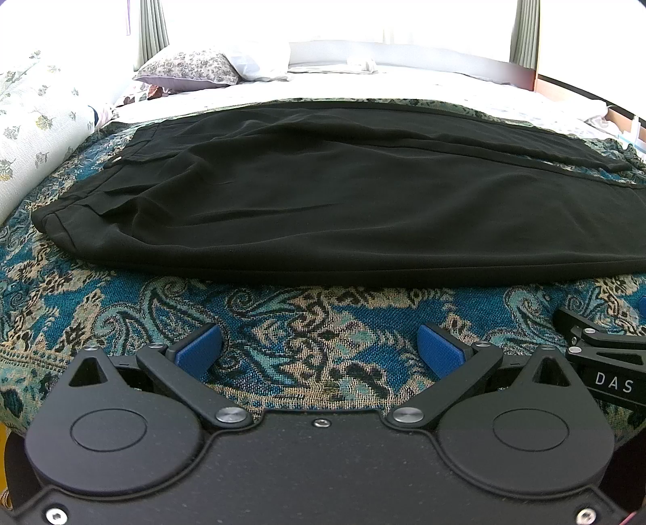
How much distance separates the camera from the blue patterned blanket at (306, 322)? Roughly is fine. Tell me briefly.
The blue patterned blanket at (306, 322) appears at a camera distance of 153 millimetres.
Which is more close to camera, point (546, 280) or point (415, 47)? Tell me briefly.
Between point (546, 280) and point (415, 47), the one closer to the camera is point (546, 280).
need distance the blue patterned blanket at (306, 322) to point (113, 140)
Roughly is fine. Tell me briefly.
The estimated distance from point (113, 140) to the blue patterned blanket at (306, 322) is 608 millimetres.
